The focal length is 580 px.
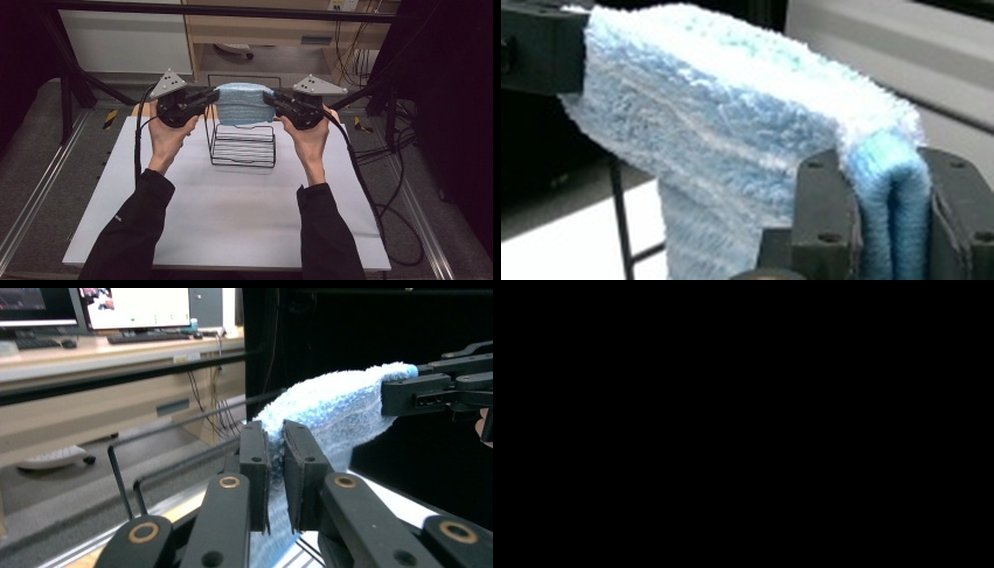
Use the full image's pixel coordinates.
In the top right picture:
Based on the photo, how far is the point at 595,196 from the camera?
1.747 metres

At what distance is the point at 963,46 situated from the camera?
1437 mm

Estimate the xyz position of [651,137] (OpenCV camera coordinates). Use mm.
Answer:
(-24, -1, 155)

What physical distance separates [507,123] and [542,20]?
1503mm

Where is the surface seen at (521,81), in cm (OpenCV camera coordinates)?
(-6.3, -1.7, 17.7)

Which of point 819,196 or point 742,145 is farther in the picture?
point 742,145

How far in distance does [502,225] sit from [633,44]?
164.2 cm

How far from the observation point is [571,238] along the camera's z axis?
60.0cm

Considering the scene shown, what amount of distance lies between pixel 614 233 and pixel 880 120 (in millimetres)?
534

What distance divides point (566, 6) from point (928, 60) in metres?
1.472

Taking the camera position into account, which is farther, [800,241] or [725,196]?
[725,196]

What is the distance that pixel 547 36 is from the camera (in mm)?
169

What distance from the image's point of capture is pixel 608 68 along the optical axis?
17.0cm

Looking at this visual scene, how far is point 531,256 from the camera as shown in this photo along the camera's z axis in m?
0.578

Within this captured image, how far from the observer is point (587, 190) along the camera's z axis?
5.843 ft

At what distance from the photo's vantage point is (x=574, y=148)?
5.615 feet

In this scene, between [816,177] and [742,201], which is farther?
[742,201]
